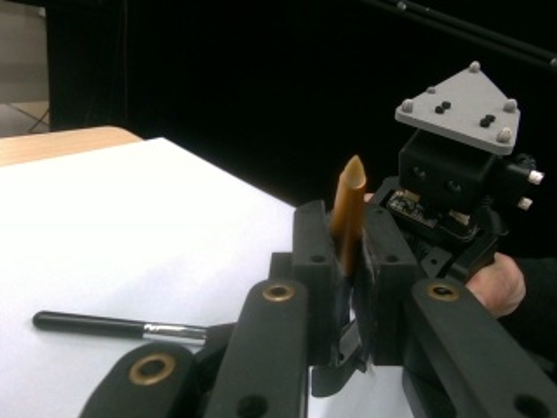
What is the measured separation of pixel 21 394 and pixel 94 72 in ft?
4.380

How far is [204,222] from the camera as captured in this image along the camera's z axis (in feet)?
1.496

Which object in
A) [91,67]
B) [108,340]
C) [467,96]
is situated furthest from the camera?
[91,67]

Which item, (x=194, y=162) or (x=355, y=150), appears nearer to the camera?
(x=194, y=162)

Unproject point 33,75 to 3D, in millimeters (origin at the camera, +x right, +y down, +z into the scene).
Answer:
(-1010, -552, 1622)

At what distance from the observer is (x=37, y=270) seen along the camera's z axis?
319mm

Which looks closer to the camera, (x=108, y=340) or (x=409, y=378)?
(x=409, y=378)

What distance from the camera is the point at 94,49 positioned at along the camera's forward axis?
1293 mm

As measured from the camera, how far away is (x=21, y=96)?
63.77 inches

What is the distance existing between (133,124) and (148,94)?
0.531 feet

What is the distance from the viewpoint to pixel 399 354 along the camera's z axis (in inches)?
3.09

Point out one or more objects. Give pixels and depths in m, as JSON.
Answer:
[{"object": "amber-tipped handle", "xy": [348, 204], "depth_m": 0.085}]

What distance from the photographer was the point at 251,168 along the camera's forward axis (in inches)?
48.71

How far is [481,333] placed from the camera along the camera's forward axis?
5.7cm

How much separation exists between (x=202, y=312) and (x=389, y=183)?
20.1 cm

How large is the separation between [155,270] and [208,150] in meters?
1.001

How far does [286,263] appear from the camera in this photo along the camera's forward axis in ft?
0.301

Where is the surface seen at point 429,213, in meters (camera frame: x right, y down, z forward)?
(0.079, 0.002, 0.193)
